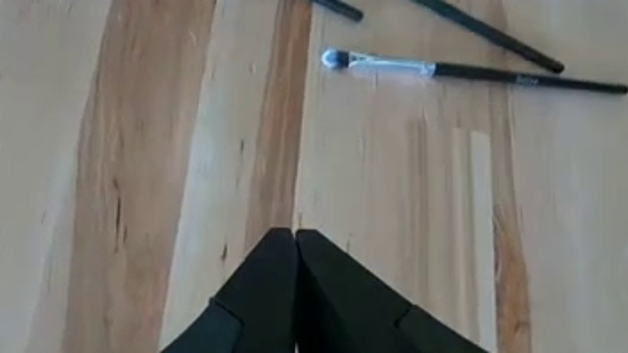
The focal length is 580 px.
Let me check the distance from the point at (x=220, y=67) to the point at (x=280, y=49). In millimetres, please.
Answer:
The distance is about 29 millimeters.
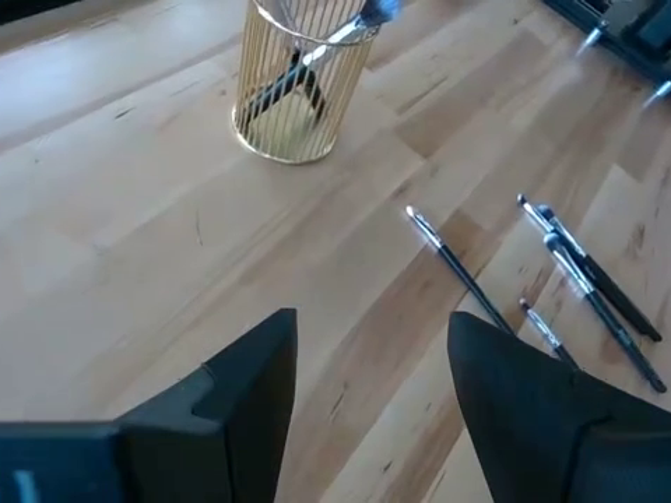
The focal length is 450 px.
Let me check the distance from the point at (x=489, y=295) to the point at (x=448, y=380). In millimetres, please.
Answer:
The distance is about 76 millimeters.
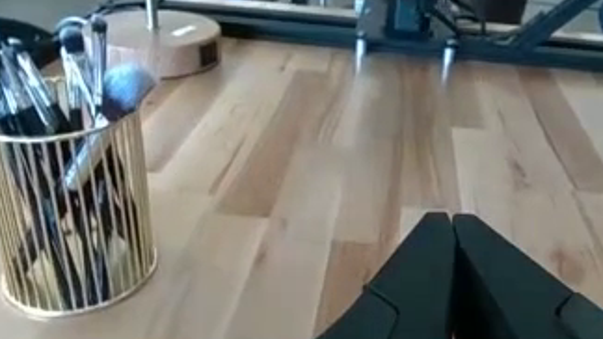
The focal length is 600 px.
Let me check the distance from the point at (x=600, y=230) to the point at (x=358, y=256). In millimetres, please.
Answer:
The distance is about 177 millimeters.
